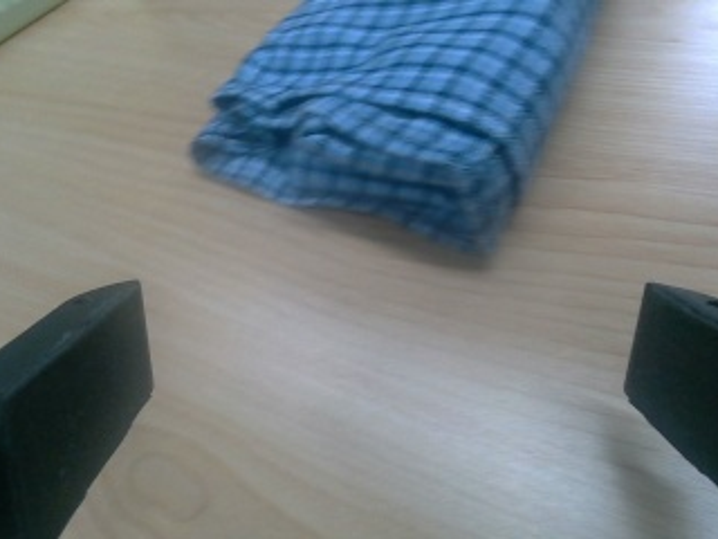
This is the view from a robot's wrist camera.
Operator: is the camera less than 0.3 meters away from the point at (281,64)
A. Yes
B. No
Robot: A. Yes
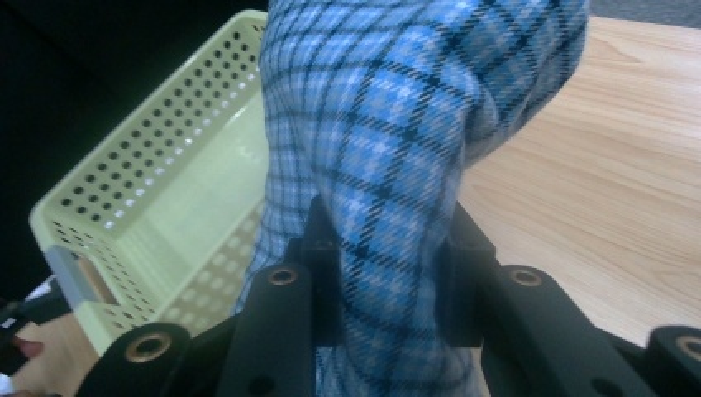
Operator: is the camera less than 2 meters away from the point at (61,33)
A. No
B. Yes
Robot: B. Yes
